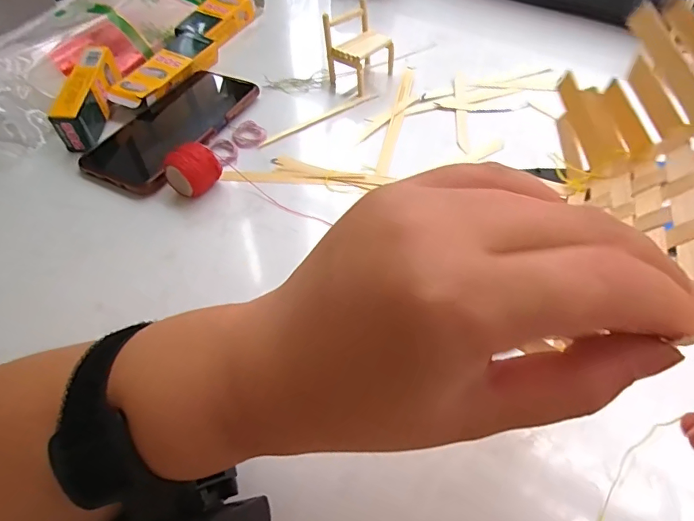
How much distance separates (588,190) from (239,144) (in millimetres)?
284

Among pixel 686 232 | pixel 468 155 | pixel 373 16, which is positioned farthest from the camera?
pixel 373 16

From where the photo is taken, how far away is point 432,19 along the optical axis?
0.61 meters

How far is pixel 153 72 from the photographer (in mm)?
438

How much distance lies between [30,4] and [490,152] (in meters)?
0.58

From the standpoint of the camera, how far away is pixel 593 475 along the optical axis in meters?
0.23

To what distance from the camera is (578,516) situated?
223mm

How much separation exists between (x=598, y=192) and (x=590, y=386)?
0.12 meters

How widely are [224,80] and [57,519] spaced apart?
416mm

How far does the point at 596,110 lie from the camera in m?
0.22

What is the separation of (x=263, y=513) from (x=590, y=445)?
0.18 meters

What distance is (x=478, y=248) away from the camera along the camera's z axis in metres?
0.11

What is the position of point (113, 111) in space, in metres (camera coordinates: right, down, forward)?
(-0.221, -0.139, 0.437)

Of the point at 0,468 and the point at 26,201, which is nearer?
the point at 0,468

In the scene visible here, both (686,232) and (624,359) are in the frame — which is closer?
(624,359)

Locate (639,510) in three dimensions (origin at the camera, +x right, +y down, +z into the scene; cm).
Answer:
(14.6, 12.5, 22.6)

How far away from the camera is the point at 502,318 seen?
10.0cm

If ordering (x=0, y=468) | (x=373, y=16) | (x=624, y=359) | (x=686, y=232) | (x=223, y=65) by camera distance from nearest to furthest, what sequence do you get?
(x=624, y=359) → (x=686, y=232) → (x=0, y=468) → (x=223, y=65) → (x=373, y=16)

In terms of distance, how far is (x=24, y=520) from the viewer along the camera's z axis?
0.674 feet

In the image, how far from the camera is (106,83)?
417mm

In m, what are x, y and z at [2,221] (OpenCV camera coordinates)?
(-0.319, -0.036, 0.423)

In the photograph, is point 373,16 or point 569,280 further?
point 373,16

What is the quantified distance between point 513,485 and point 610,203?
0.15 metres
